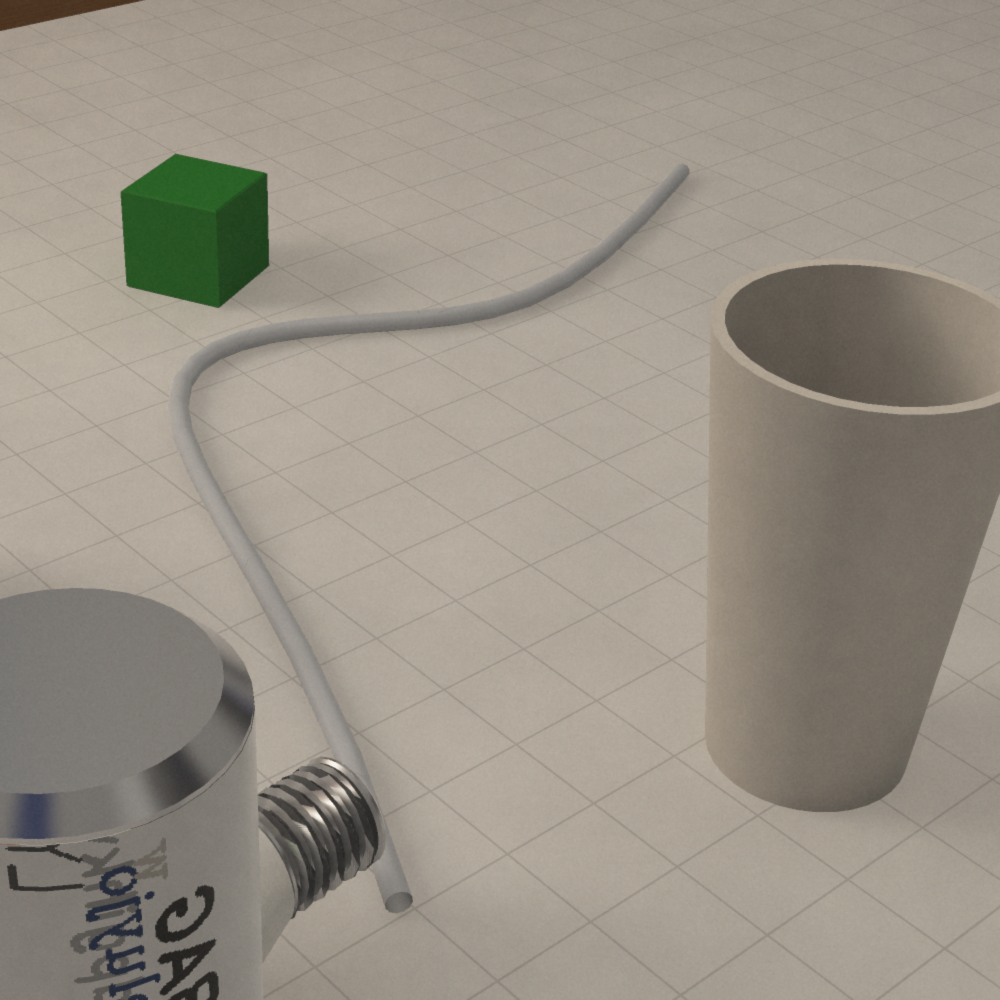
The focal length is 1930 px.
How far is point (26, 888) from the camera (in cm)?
24.8
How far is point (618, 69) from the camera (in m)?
0.856
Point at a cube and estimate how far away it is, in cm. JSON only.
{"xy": [195, 229], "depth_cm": 63.4}
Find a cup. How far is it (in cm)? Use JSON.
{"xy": [841, 517], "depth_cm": 39.6}
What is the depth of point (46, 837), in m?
0.244
